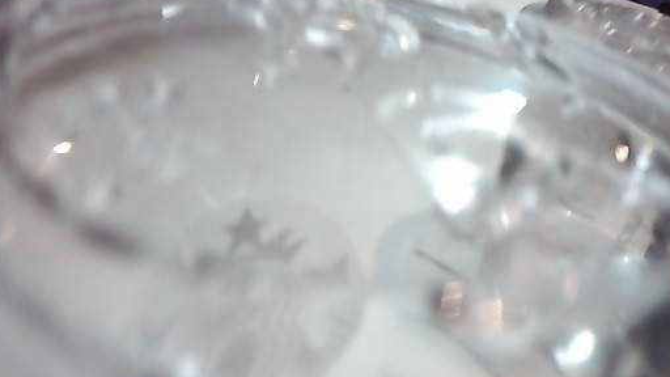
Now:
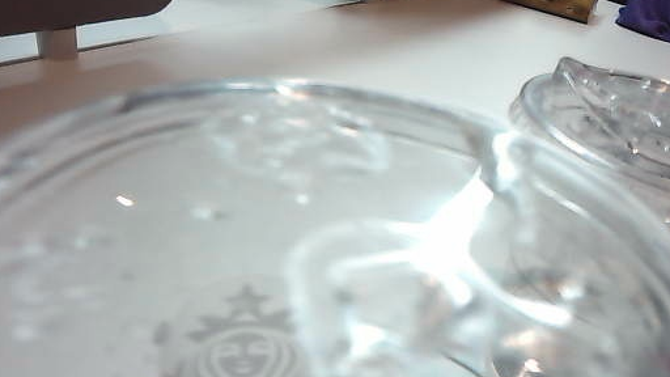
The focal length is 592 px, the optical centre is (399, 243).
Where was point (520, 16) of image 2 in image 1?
out of view
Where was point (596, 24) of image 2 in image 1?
out of view
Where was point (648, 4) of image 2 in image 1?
out of view
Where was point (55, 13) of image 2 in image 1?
out of view
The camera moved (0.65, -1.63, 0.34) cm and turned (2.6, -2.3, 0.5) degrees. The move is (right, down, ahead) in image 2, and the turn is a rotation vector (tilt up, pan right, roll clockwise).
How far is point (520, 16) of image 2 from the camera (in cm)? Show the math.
In image 1: out of view, so can't triangulate
Depth by eye ~ 80.0 cm
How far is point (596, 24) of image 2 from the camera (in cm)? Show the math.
In image 1: out of view, so can't triangulate
Depth by eye ~ 84.6 cm
